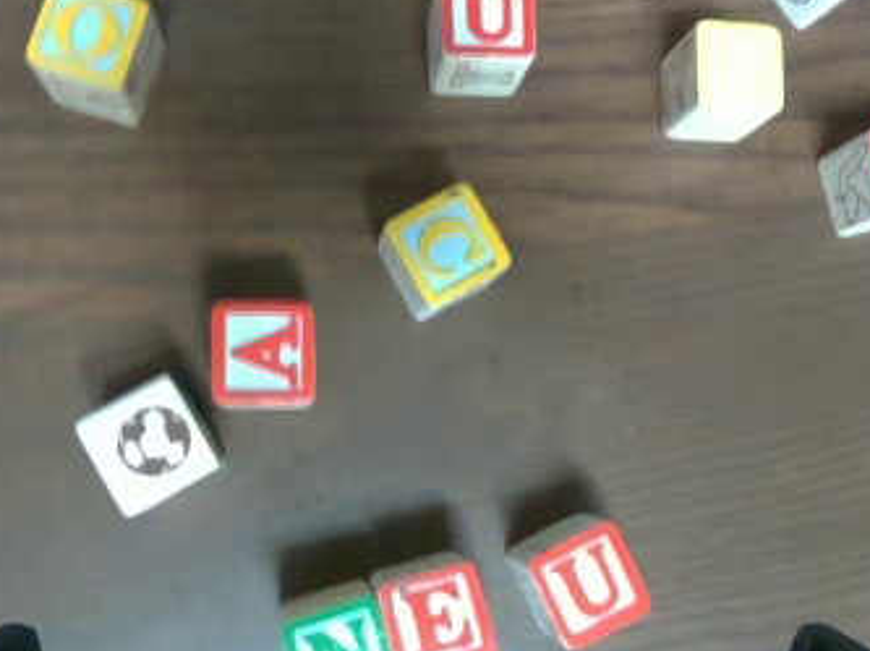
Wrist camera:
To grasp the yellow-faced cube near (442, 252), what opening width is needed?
Approx. 3.4 centimetres.
